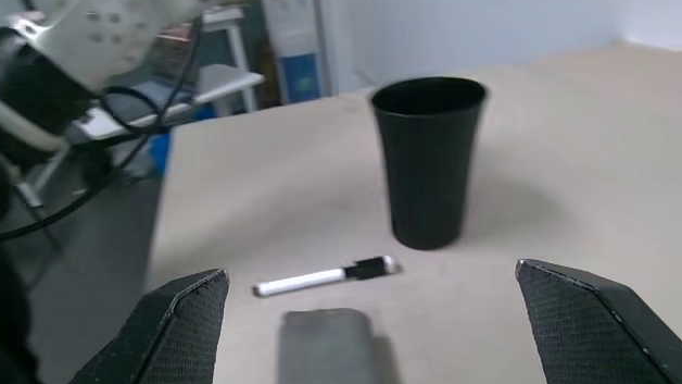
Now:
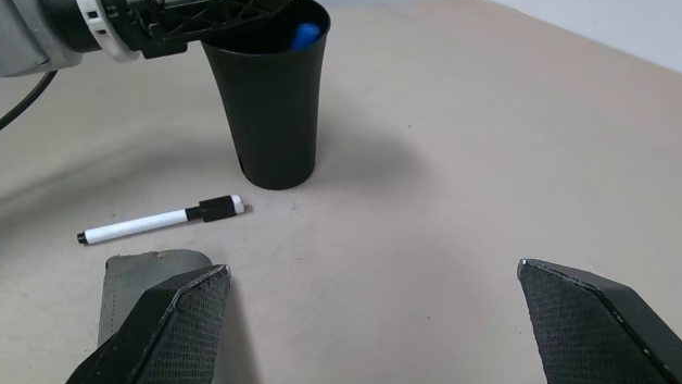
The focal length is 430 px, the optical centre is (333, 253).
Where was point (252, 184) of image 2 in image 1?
[403, 245]
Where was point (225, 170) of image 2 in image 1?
[377, 231]
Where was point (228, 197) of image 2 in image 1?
[381, 258]
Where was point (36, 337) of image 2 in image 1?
[223, 378]
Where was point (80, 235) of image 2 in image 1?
[255, 288]
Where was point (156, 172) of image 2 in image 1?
[315, 231]
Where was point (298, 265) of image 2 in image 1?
[450, 327]
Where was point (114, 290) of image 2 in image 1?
[290, 344]
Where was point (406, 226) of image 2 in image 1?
hidden
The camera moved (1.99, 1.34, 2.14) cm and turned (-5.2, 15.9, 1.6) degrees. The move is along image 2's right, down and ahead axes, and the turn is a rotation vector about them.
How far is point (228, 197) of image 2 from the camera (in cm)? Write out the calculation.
In image 1: (381, 258)
Lens distortion: small
With the camera's turn undone = (381, 258) rotated by (5.2, -15.9, -1.6) degrees = (260, 219)
Parallax in x = 260 - 228 = 32 px
Pixels from centre = 260 - 333 = -73 px
Depth = (focal length * move right - pixels from centre * move ahead) / parallax = (430 * 1.99 - (-73) * 2.14) / 32 = (855.7 - (-156.22)) / 32 = 1011.92 / 32 = 31.6 cm
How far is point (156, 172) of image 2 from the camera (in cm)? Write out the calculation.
In image 1: (315, 231)
Lens distortion: small
With the camera's turn undone = (315, 231) rotated by (5.2, -15.9, -1.6) degrees = (189, 191)
Parallax in x = 189 - 156 = 33 px
Pixels from centre = 189 - 333 = -144 px
Depth = (focal length * move right - pixels from centre * move ahead) / parallax = (430 * 1.99 - (-144) * 2.14) / 33 = (855.7 - (-308.16)) / 33 = 1163.86 / 33 = 35.3 cm
